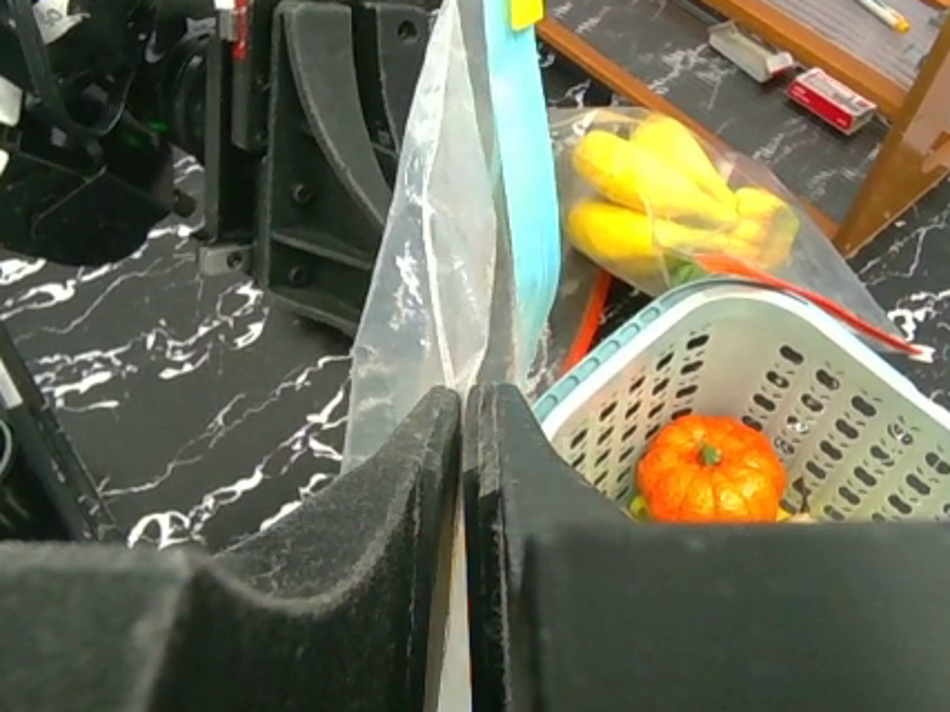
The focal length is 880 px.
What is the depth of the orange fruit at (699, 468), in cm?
47.9
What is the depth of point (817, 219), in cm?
68.7
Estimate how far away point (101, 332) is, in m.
0.62
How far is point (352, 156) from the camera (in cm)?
27.4
